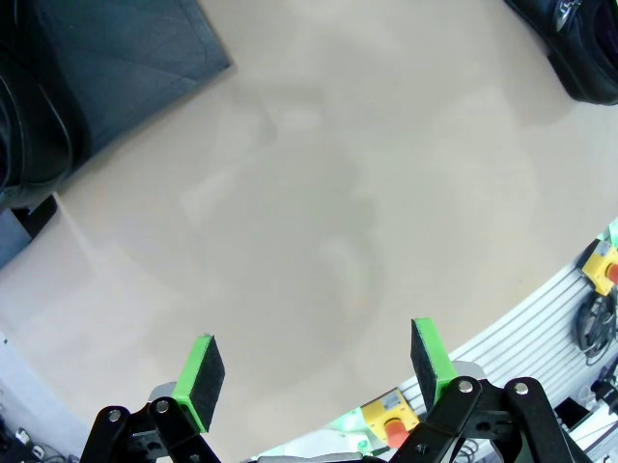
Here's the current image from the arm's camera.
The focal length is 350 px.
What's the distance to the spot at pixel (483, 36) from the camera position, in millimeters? Close to 282 millimeters.
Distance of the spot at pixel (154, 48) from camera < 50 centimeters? yes
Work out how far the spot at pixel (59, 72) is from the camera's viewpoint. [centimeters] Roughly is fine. Its depth is about 19 centimeters.
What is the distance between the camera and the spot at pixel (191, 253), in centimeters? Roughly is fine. Maybe 32 centimeters.
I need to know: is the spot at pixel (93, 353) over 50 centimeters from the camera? no
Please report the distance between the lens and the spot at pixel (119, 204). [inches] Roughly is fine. It's roughly 12 inches from the lens.
